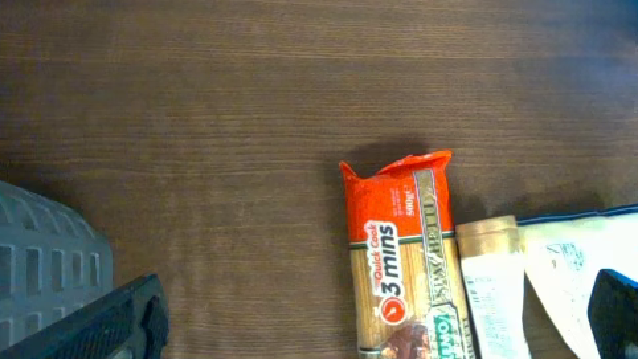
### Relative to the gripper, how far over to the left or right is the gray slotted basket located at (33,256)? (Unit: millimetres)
193 mm left

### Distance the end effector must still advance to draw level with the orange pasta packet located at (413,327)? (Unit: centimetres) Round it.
approximately 15 cm

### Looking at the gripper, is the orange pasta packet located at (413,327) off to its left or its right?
right

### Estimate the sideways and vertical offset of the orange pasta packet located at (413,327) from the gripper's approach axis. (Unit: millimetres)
24 mm right, 185 mm down

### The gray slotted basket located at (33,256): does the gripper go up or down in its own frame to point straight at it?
down

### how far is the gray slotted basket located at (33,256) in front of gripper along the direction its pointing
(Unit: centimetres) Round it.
approximately 11 cm

